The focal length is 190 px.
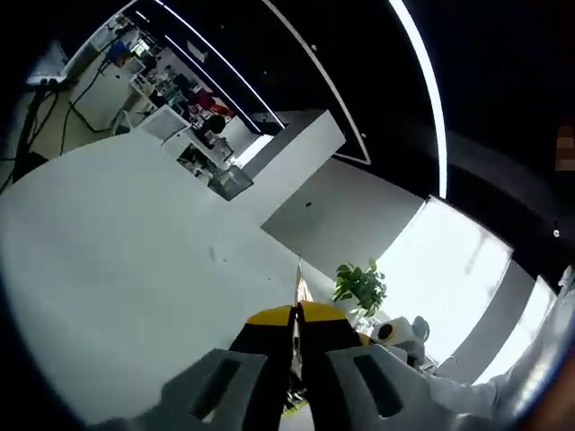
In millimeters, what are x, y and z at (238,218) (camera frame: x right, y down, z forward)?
(-273, 16, 952)

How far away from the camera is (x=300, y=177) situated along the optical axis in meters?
3.154

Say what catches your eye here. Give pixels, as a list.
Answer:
- white table (117, 242)
- gold foil sachet (300, 289)

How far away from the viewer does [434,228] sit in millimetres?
2199

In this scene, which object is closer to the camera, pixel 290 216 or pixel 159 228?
pixel 159 228

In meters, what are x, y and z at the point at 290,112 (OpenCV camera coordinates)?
(-0.025, -2.492, 4.127)

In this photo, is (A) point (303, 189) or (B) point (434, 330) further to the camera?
(A) point (303, 189)

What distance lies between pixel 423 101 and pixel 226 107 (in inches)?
174.40

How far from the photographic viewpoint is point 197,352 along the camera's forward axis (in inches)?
7.13

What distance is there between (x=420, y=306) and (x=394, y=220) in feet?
4.471

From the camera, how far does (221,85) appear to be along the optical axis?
145.57 inches

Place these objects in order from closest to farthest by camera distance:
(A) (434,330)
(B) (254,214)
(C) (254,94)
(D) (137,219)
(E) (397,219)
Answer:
(D) (137,219)
(A) (434,330)
(E) (397,219)
(B) (254,214)
(C) (254,94)

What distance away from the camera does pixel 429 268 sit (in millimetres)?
1980

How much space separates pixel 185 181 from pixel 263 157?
245.0 cm

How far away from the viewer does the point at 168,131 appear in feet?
4.213

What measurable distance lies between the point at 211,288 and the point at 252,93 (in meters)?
5.233

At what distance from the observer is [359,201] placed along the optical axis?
3122 millimetres

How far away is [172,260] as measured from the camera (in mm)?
299
